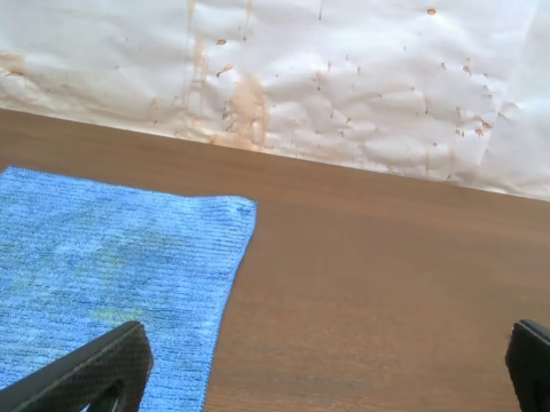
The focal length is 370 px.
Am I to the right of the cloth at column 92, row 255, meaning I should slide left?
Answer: yes
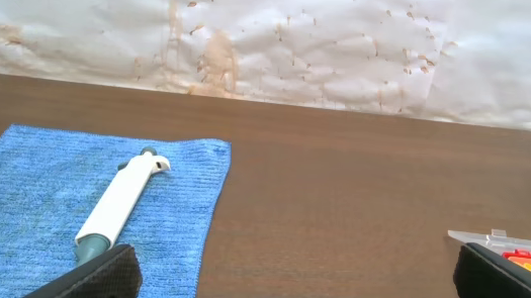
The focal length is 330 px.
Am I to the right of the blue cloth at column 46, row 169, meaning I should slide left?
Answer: yes
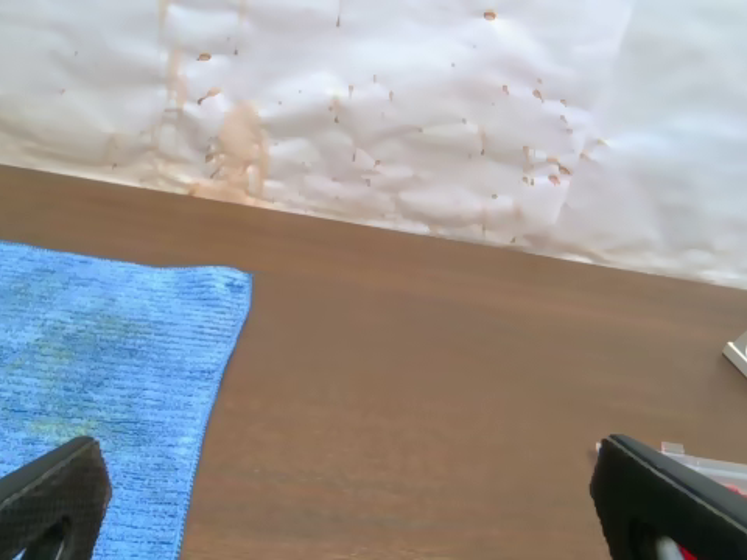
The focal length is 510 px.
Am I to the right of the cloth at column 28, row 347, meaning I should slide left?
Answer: yes
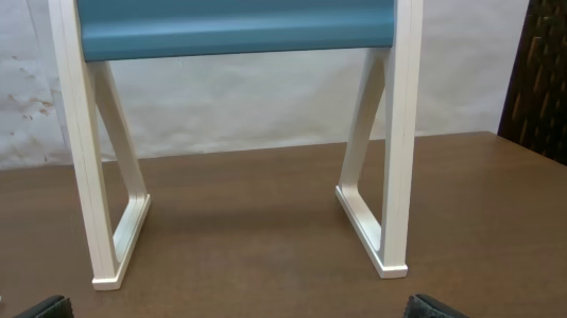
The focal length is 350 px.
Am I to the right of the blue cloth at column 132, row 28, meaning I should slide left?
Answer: yes
